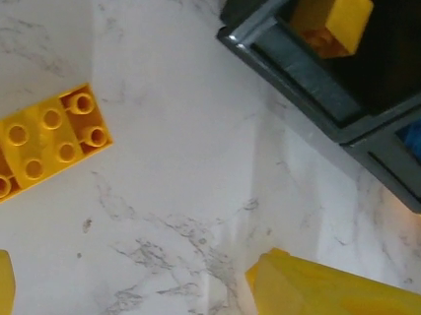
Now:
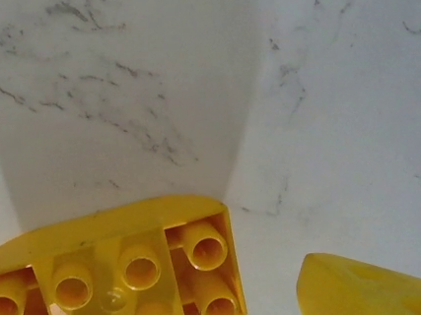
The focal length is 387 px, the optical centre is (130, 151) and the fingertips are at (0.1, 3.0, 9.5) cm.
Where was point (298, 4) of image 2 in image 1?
out of view
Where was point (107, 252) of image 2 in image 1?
[32, 113]
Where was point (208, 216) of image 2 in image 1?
[81, 87]
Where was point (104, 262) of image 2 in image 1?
[31, 119]
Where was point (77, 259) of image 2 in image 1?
[16, 120]
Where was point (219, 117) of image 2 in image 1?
[80, 48]
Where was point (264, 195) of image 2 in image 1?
[113, 91]
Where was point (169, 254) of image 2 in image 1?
[65, 111]
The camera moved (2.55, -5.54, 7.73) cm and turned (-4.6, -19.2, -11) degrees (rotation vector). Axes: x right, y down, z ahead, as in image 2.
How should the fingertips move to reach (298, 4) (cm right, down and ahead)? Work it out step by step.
Same point in image 1: out of view, so can't triangulate
Depth by eye ≈ 10.2 cm
Right of the camera = (x − centre x) × depth / focal length = (298 − 130) × 10.2 / 387 = 4.4 cm
Down from the camera = (y − centre y) × depth / focal length = (4 − 151) × 10.2 / 387 = -3.9 cm
From the fingertips = (right, down, depth) − fingertips = (4.4, -3.9, 10.2) − (0.1, 3.0, 9.5) = (4.3, -6.9, 0.7) cm
Between the fingers? no
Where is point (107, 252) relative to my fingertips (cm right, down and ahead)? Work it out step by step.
Same point in image 1: (32, 113)
Lens distortion: small
Corrected for the turn = (32, 113) rotated by (4.6, 19.2, 11) degrees = (175, 77)
Parallax in y = 77 − 252 = -175 px
Pixels from centre = 77 − 151 = -74 px
Depth = (focal length × move down − pixels from centre × move ahead) / parallax = (387 × (-5.54) − (-74) × 7.73) / (-175) = (-2143.98 − (-572.02)) / (-175) = -1571.96 / (-175) = 9.0 cm
Right of the camera = (x − centre x) × depth / focal length = (107 − 130) × 9.0 / 387 = -0.5 cm
Down from the camera = (y − centre y) × depth / focal length = (252 − 151) × 9.0 / 387 = 2.3 cm
From the fingertips = (right, down, depth) − fingertips = (-0.5, 2.3, 9.0) − (0.1, 3.0, 9.5) = (-0.6, -0.7, -0.5) cm
Between the fingers? yes
